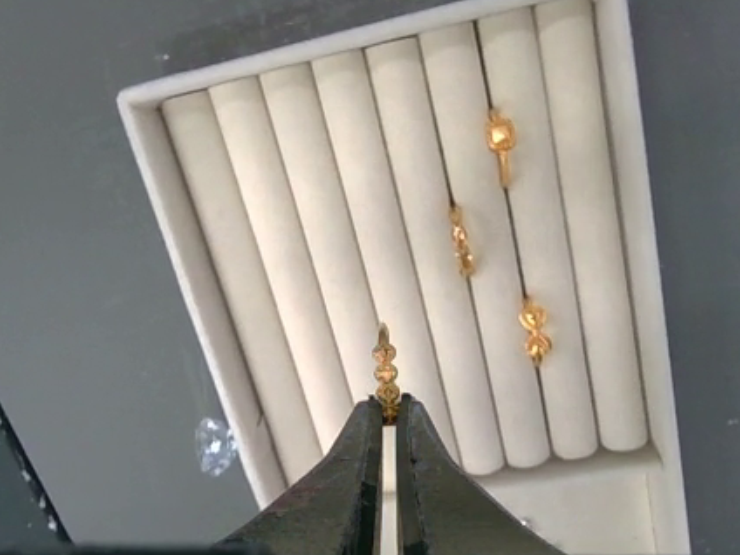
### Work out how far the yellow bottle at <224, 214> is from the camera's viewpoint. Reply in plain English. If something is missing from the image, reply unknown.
unknown

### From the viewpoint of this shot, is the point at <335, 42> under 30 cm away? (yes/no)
yes

